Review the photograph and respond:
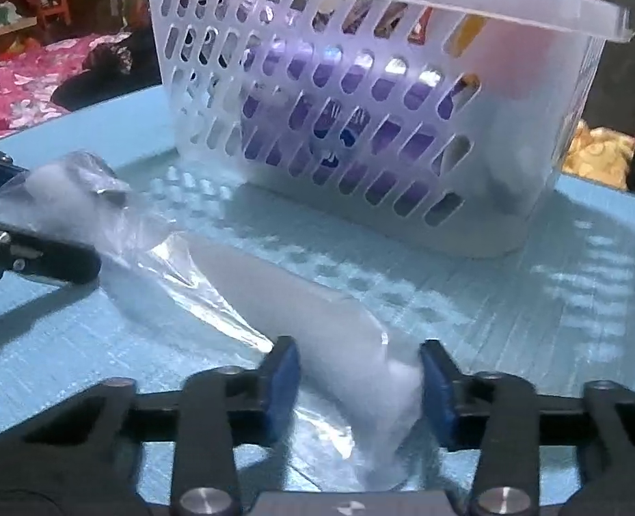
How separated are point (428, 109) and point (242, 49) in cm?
10.9

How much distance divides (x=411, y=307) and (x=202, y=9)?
0.193 meters

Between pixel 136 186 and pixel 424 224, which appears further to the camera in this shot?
pixel 136 186

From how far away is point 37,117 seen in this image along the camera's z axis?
1.023 metres

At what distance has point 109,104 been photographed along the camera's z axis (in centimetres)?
42.9

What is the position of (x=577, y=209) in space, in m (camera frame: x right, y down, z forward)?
(0.152, -0.028, 0.270)

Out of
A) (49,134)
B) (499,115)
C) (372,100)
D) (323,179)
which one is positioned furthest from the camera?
(49,134)

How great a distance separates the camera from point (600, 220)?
0.259m

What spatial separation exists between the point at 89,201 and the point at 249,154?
0.103 m

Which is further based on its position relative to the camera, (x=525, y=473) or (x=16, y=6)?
(x=16, y=6)

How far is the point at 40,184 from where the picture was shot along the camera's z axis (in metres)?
0.211

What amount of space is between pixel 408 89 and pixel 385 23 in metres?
0.031

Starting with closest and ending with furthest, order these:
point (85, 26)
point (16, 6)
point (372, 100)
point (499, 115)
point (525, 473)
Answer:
point (525, 473)
point (499, 115)
point (372, 100)
point (16, 6)
point (85, 26)

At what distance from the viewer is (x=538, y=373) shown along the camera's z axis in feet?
0.554

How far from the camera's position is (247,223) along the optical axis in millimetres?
258

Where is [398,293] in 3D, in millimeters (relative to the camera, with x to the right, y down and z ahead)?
(34, 15, 213)

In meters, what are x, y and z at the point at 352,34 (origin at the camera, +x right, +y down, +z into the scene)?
(0.014, -0.100, 0.212)

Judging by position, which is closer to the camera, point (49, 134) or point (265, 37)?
point (265, 37)

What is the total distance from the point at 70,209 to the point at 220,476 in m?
0.185

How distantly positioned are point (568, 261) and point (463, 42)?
11.8cm

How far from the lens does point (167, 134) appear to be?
1.186ft

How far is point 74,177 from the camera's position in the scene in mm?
218

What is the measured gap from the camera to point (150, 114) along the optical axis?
40.3 centimetres
